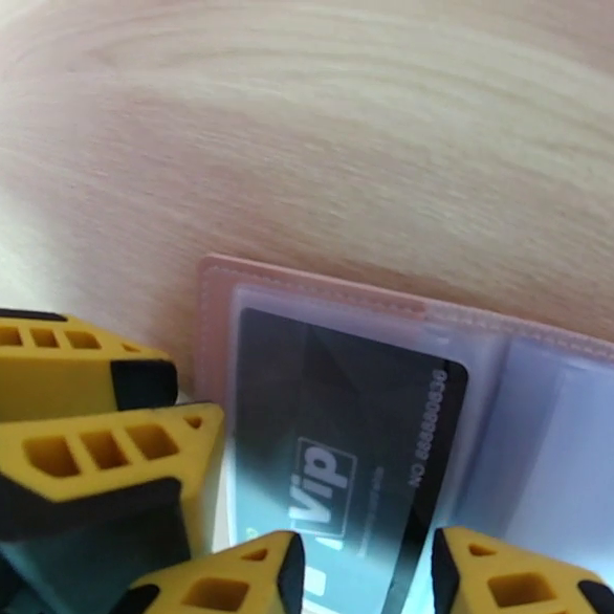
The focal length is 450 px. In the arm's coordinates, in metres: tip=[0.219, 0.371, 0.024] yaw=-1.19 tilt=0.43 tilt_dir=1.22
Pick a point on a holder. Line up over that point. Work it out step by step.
Holder: at (212, 314)
Where the gripper would land: (385, 520)
Error right in the image ≈ -0.050 m
Error up in the image ≈ 0.047 m
Image right, in the arm's axes = (cos(yaw), sin(yaw)) = (cos(-1.19), sin(-1.19)) = (0.372, -0.928)
Image up, in the arm's axes = (-sin(yaw), cos(yaw)) = (0.928, 0.372)
Move = error right × image right + error up × image up = -0.050 × (0.372, -0.928) + 0.047 × (0.928, 0.372) = (0.025, 0.064) m
Target = tip + move = (0.219, 0.371) + (0.025, 0.064) = (0.244, 0.435) m
Distance to move = √(0.025² + 0.064²) = 0.069 m
Lined up to begin with (within 0.02 m)? 0.069 ≥ 0.02, so no
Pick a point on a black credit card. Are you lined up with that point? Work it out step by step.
Black credit card: at (348, 419)
Where the gripper would land: (385, 520)
Error right in the image ≈ -0.010 m
Error up in the image ≈ 0.027 m
Image right, in the arm's axes = (cos(yaw), sin(yaw)) = (cos(-1.19), sin(-1.19)) = (0.372, -0.928)
Image up, in the arm's axes = (-sin(yaw), cos(yaw)) = (0.928, 0.372)
Move = error right × image right + error up × image up = -0.010 × (0.372, -0.928) + 0.027 × (0.928, 0.372) = (0.021, 0.019) m
Target = tip + move = (0.219, 0.371) + (0.021, 0.019) = (0.240, 0.390) m
Distance to move = √(0.021² + 0.019²) = 0.028 m
Lined up (within 0.02 m)? 0.028 ≥ 0.02, so no
